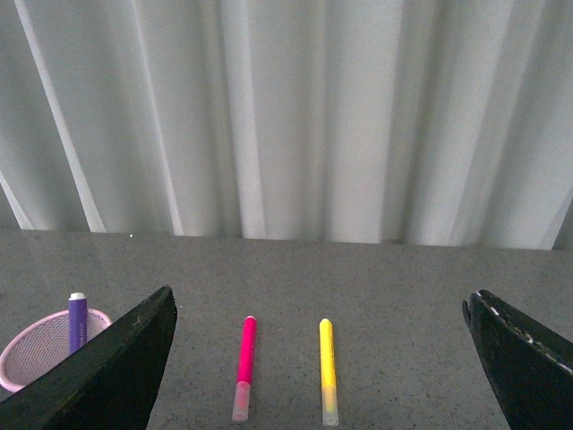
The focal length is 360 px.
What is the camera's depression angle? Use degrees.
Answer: 28
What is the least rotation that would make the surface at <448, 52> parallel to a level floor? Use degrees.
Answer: 88
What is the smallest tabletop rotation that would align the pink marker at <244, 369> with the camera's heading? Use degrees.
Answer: 1
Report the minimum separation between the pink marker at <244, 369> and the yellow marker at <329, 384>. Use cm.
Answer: 7.6
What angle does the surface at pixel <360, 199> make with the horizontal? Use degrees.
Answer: 86
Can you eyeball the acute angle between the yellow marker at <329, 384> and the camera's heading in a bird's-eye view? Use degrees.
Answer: 4
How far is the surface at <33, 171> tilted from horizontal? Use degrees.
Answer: 85
